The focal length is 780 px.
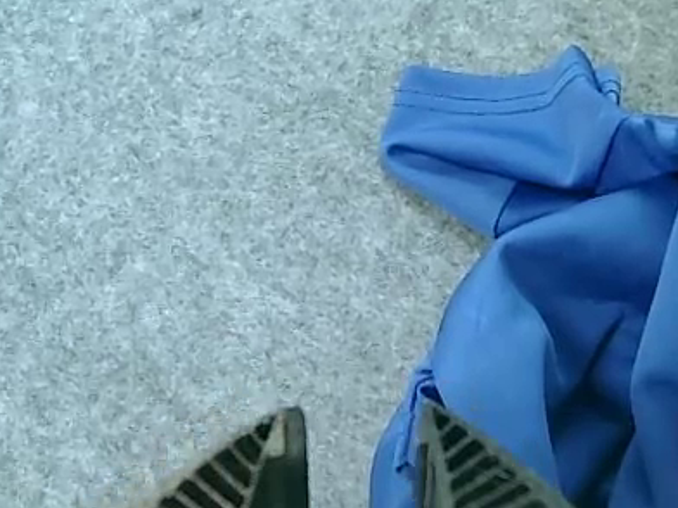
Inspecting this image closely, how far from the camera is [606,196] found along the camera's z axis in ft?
0.78

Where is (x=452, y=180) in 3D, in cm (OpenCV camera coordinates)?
(4.2, -2.7, 29.3)

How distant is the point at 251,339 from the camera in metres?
0.30

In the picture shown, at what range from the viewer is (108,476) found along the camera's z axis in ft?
0.96

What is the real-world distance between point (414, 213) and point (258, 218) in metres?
0.06

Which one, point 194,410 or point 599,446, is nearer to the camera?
point 599,446

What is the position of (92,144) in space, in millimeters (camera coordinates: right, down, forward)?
(-105, -47, 340)

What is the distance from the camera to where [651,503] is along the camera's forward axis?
0.22 m

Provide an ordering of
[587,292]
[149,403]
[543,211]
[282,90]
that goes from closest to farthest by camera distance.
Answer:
1. [587,292]
2. [543,211]
3. [149,403]
4. [282,90]

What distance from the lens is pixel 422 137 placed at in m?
0.29

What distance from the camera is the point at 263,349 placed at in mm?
301

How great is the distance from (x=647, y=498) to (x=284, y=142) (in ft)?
0.64

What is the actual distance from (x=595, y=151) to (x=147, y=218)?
7.05 inches

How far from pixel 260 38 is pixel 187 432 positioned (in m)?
0.17

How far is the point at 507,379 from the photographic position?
209mm

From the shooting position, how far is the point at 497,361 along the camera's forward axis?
0.693 ft

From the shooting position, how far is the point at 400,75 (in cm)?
33.0

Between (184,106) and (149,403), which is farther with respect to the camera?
(184,106)

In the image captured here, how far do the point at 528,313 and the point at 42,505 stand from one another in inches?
7.76

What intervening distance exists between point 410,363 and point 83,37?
0.682 feet

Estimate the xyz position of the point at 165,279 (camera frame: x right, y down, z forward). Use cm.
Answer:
(-7.0, 1.0, 31.6)

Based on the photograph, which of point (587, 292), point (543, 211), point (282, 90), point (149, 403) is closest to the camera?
point (587, 292)

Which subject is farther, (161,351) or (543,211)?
(161,351)
